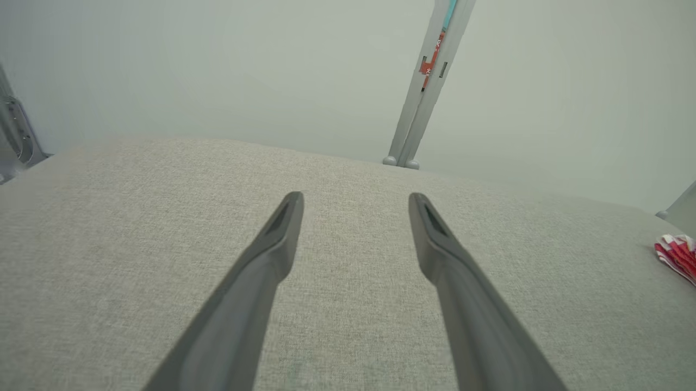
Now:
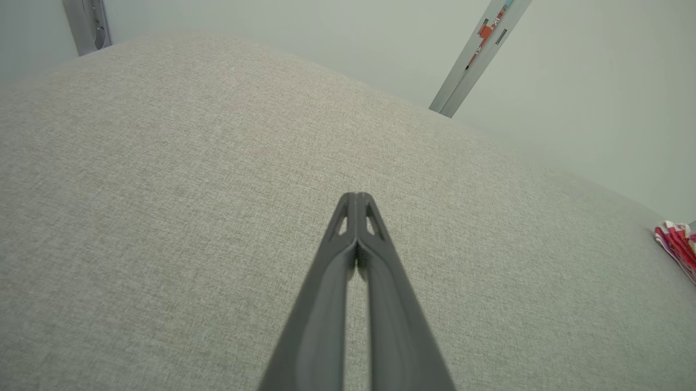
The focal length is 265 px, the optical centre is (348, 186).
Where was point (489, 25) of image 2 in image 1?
[429, 61]
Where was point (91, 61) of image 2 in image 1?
out of view
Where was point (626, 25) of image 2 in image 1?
[562, 35]
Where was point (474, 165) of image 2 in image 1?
hidden
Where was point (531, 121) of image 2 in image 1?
[494, 143]
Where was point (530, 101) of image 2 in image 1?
[488, 124]
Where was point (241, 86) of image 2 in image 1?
[144, 216]
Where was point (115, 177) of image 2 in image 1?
out of view
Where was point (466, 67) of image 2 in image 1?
[416, 105]
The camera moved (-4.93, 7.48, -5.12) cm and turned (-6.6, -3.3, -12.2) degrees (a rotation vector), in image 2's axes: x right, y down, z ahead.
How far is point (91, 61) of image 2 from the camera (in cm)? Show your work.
Match in image 1: out of view, so can't triangulate
Depth ≈ 26.9 cm
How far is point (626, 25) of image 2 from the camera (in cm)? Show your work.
Match in image 1: (562, 35)
Lens distortion: too large to triangulate
Depth ≈ 55.1 cm
